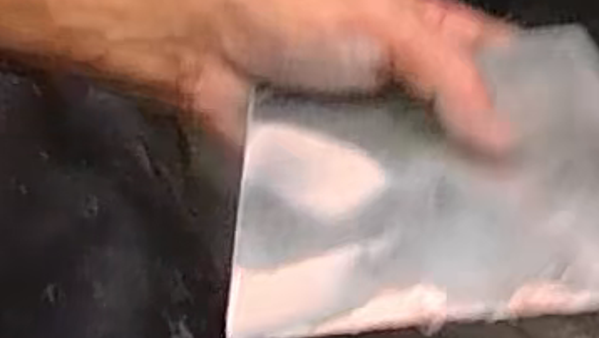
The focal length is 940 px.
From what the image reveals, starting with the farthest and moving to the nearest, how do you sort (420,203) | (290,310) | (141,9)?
(141,9) > (420,203) > (290,310)

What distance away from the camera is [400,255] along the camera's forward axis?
28.2cm

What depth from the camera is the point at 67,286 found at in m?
0.343

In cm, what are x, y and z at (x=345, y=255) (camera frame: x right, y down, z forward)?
(1.4, 2.5, 28.0)

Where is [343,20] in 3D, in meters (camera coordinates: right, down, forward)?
(0.014, -0.046, 0.292)

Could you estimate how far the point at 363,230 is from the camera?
0.287m

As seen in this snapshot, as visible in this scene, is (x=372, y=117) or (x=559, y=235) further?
(x=372, y=117)

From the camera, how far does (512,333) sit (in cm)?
137.0

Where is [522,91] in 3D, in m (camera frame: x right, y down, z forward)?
(0.074, -0.026, 0.309)

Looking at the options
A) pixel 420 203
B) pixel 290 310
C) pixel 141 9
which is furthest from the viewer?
pixel 141 9

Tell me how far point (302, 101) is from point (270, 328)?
8.5 centimetres

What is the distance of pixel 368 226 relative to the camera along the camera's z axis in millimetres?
288

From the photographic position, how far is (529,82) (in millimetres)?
311

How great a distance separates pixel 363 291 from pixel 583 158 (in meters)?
0.085

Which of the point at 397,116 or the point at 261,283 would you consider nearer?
the point at 261,283

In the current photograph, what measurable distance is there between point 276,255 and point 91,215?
0.383 ft

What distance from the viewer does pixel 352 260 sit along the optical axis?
0.279 metres

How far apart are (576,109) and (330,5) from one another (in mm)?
87

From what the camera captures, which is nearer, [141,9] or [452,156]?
[452,156]

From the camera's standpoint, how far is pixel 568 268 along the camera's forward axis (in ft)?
0.896

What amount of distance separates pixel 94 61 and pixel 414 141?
12.4 centimetres

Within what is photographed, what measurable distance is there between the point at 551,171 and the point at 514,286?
1.78 inches

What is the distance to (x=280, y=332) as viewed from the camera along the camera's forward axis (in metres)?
0.262
